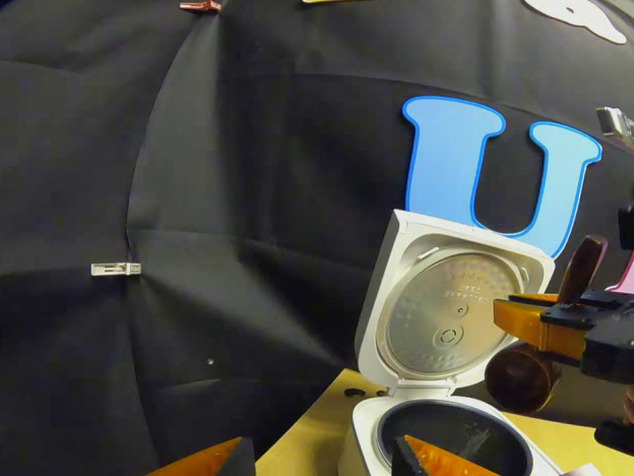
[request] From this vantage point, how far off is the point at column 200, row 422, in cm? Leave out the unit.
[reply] 59.6
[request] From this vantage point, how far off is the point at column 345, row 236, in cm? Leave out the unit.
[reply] 54.8
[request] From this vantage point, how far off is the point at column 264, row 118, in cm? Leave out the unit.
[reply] 55.5
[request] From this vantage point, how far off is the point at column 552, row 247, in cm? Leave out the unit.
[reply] 40.7
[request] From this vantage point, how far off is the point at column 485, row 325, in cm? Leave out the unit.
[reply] 35.2
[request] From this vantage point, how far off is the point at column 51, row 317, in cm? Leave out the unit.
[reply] 38.3
